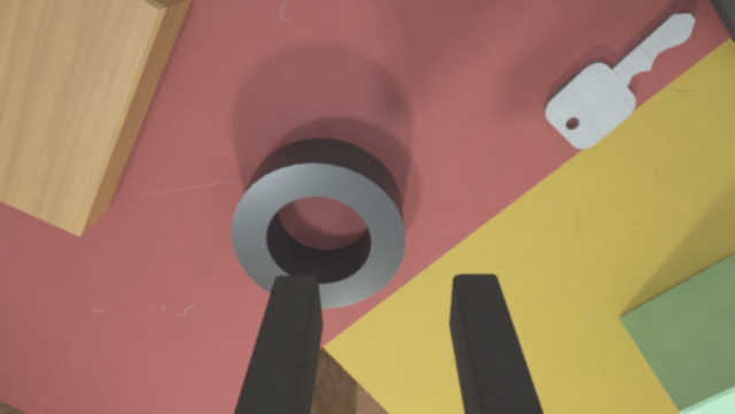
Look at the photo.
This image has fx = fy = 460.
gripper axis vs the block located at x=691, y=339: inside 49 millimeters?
no

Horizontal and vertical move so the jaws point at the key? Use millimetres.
63 right, 26 up

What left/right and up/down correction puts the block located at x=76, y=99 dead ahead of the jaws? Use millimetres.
80 left, 27 up

